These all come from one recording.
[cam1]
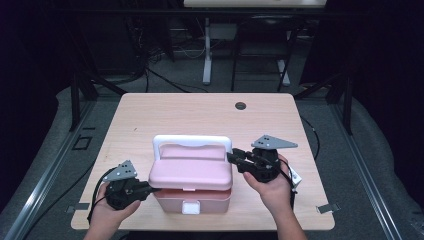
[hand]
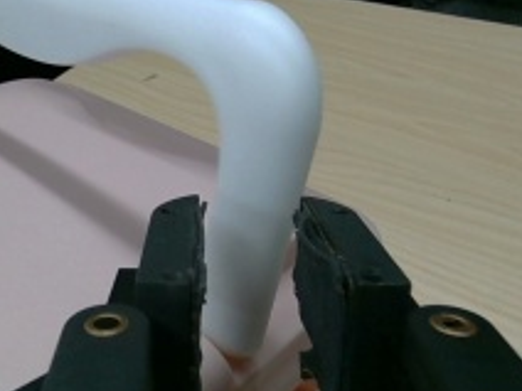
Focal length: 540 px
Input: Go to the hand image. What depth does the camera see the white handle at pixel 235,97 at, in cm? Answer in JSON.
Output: {"result_cm": 9.0}
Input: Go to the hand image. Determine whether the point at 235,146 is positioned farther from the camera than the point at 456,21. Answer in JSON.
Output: {"result": false}
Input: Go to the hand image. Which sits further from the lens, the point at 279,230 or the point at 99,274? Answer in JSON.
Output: {"result": "point at 99,274"}
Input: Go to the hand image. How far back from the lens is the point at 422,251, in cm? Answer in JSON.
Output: {"result_cm": 35.4}
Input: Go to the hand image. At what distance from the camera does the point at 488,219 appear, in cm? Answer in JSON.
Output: {"result_cm": 36.6}
